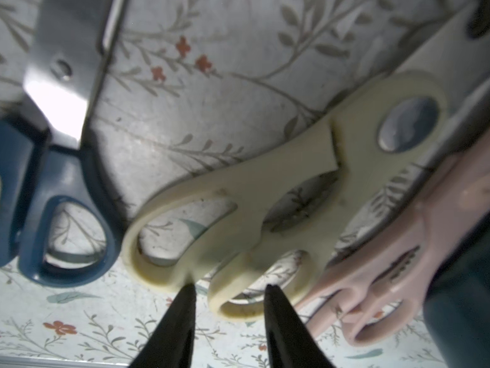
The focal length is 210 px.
distance gripper fingertips→the blue-handled scissors in inches?
=> 3.5 inches.
